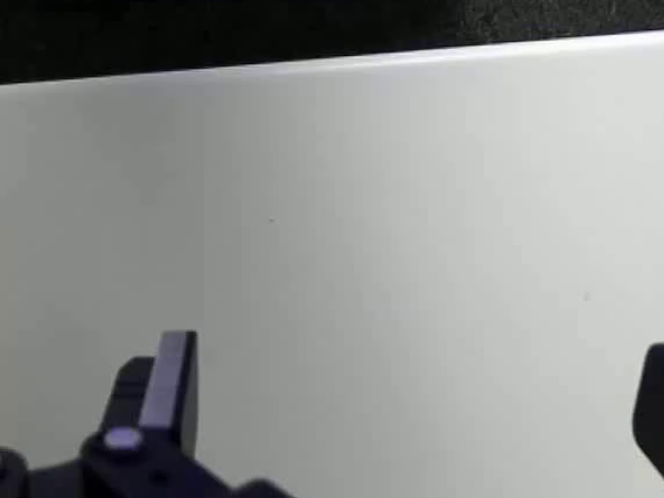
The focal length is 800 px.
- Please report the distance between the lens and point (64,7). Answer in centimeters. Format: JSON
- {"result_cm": 100}
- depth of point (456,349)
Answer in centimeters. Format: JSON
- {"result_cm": 30}
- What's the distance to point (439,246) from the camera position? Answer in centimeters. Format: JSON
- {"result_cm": 29}
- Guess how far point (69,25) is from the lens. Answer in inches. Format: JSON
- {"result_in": 39}
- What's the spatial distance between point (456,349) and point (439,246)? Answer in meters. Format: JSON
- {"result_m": 0.04}
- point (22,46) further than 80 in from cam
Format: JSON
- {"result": false}
